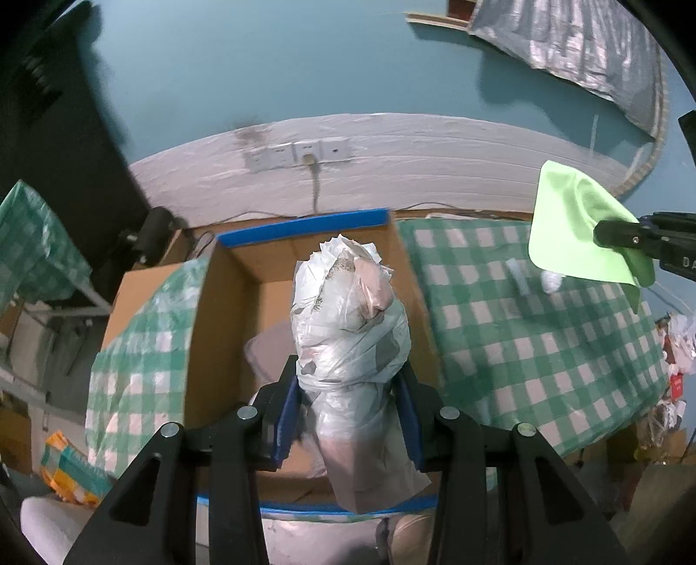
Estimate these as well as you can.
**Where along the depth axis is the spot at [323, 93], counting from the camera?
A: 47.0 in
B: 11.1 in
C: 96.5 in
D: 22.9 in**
D

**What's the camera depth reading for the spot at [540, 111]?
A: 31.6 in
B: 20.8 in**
B

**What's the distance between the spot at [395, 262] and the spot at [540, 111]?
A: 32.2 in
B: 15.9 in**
A

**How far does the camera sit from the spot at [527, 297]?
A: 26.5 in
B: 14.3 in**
B

